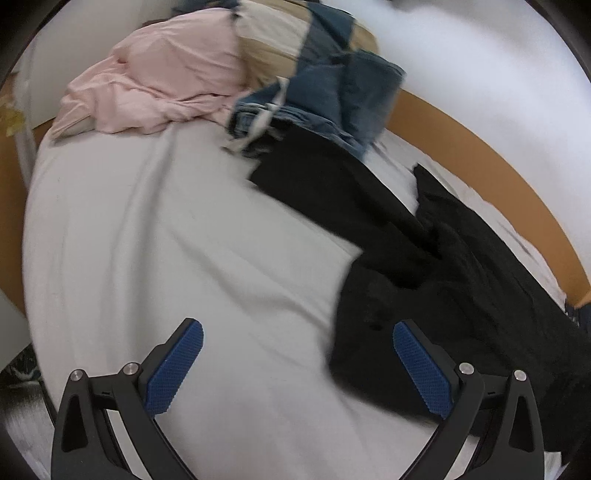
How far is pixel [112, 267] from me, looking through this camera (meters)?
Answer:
It's 0.137 m away.
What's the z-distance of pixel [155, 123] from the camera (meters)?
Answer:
0.292 m, roughly.
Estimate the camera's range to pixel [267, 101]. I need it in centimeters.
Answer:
It's about 37.0 cm away.
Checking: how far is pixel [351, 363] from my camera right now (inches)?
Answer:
Maybe 5.4 in.
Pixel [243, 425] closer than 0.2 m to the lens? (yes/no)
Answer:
Yes
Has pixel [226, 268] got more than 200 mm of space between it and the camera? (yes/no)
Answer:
No
